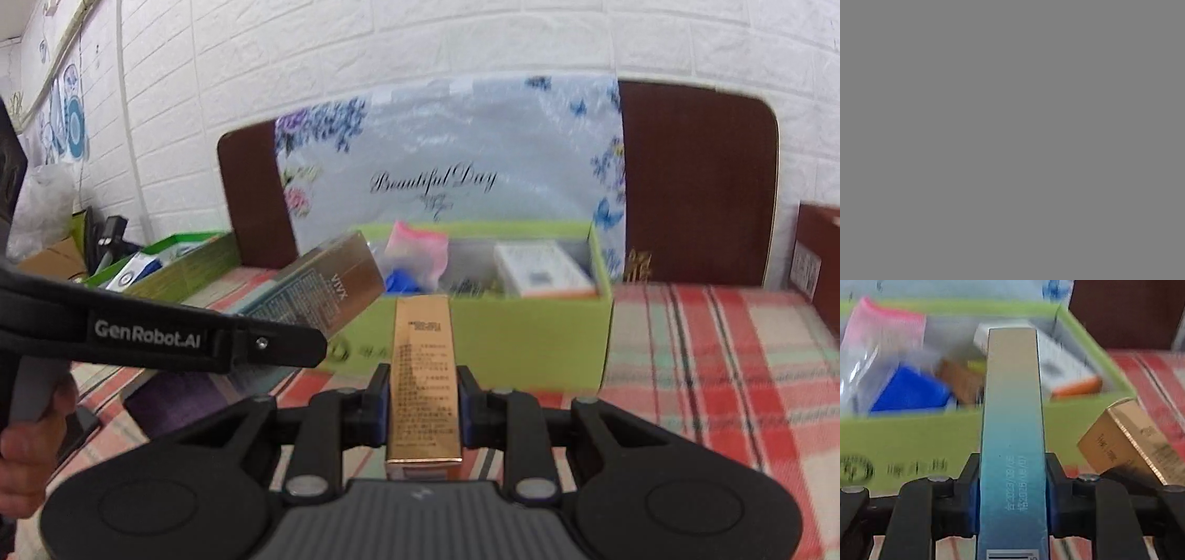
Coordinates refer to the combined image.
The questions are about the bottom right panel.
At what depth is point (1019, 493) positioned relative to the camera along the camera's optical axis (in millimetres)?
113

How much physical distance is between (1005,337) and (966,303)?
0.761 feet

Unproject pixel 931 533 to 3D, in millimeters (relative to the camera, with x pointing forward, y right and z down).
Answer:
(80, -17, 24)

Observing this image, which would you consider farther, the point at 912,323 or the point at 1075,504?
the point at 912,323

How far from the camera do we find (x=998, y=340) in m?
0.155

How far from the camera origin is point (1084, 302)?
48.7cm

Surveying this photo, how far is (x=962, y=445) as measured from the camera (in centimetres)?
27.6

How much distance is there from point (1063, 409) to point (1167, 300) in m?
0.343

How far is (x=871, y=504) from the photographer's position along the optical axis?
3.74 inches

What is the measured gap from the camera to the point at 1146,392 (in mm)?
464

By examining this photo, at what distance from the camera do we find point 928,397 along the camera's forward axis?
27.8 cm

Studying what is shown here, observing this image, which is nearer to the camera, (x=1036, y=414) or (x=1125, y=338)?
(x=1036, y=414)

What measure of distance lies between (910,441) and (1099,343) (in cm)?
35.9

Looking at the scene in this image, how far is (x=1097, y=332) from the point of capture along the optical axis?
1.713 ft

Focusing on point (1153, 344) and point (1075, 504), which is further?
point (1153, 344)

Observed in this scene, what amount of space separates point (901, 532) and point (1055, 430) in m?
0.229

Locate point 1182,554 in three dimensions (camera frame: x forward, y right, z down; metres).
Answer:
(0.074, 0.035, 0.029)
